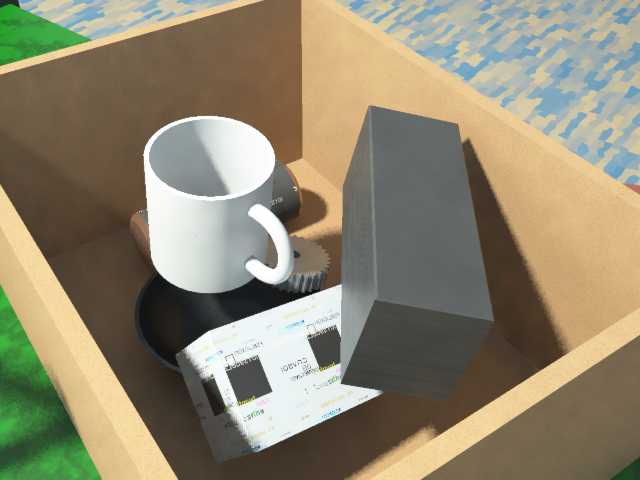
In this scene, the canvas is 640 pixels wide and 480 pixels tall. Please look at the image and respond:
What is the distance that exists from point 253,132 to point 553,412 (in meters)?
0.260

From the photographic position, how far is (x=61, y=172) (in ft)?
1.905

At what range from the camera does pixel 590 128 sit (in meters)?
1.896

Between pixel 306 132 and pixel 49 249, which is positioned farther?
pixel 306 132

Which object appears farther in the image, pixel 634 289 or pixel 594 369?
pixel 634 289

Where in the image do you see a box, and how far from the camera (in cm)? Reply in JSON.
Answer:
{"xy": [269, 375], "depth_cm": 42.2}

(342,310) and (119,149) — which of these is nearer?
(342,310)

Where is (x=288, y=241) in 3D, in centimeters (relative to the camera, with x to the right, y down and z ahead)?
(-1.9, 0.1, 45.7)

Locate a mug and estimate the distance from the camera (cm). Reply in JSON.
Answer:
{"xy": [213, 226], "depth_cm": 46.2}

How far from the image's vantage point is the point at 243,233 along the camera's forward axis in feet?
1.564

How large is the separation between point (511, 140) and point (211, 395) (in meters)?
0.239

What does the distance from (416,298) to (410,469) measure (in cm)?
9.6

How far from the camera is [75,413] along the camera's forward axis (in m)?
0.454

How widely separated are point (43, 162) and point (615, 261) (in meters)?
0.404

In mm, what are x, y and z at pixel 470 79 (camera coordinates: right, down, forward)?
(409, -436, 2066)

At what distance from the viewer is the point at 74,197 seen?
0.600 metres

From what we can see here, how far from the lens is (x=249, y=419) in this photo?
1.339 feet

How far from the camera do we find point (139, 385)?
20.73 inches

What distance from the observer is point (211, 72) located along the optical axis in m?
0.608
